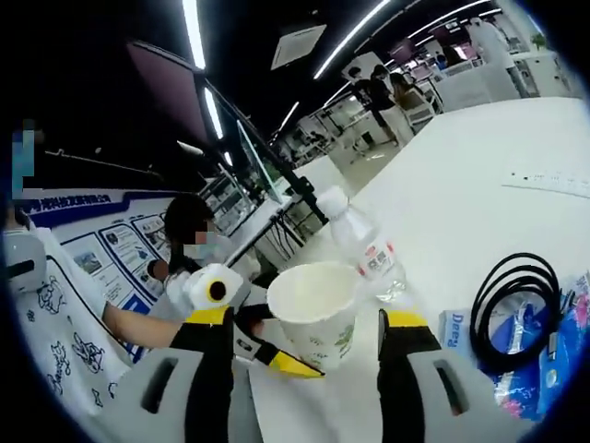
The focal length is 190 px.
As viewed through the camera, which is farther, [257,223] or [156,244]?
[156,244]

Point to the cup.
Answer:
(318,305)

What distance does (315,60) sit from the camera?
3120mm

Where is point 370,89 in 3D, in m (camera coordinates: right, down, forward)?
(0.978, -2.017, 2.262)

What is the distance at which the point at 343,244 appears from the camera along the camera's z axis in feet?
0.694

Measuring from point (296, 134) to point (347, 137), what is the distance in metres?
1.333

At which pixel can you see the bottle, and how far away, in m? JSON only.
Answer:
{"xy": [369, 251], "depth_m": 0.204}

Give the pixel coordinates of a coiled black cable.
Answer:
(514, 295)

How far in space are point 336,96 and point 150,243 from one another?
16.131 ft

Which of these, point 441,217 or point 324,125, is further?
point 324,125

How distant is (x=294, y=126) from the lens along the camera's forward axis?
4494 mm

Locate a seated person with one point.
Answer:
(189, 245)

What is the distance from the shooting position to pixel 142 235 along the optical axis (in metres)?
1.985

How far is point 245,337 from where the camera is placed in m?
0.184

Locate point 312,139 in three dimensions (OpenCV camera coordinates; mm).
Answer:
(218, -2153, 4616)

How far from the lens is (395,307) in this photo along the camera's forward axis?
232 millimetres

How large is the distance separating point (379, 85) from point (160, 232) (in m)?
4.053

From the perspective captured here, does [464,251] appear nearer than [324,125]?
Yes

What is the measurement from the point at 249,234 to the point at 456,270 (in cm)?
49.8

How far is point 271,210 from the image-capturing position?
1.777ft

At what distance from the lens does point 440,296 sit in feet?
0.630
